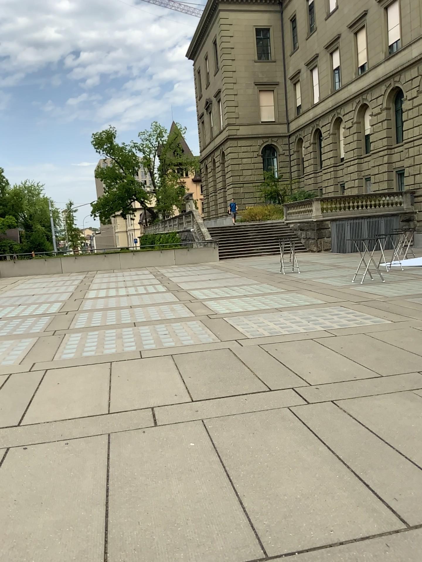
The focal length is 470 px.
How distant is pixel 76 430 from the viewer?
3.73m

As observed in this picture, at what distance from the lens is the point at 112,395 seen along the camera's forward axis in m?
4.44

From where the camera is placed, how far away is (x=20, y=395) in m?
4.56

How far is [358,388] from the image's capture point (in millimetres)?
4277

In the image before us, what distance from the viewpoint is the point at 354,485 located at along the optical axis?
2.71 m

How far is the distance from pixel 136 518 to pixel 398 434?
192cm

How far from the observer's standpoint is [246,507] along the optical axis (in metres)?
2.57

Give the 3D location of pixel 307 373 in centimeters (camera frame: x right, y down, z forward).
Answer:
(98, 96, 477)

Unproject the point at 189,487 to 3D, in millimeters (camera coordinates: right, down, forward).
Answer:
(-136, 1244, 2795)

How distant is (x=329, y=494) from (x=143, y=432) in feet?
5.05

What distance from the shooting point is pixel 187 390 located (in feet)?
14.6

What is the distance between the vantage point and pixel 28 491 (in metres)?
2.86

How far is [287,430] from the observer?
11.5 ft

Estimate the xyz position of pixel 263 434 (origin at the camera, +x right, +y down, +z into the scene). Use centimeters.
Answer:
(38, 115, 345)
